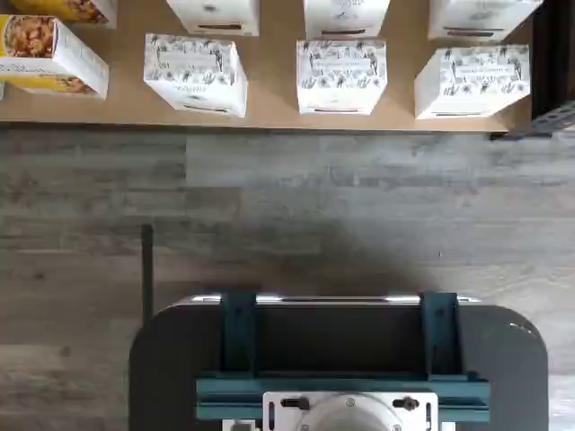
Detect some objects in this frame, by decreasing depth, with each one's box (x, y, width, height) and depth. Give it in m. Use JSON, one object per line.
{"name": "white floral box", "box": [144, 34, 104, 83], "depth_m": 0.747}
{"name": "white floral box", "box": [296, 40, 91, 75], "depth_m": 0.744}
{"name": "white floral box", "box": [414, 45, 117, 74], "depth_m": 0.738}
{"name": "yellow and white food box", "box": [0, 15, 109, 84], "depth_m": 0.732}

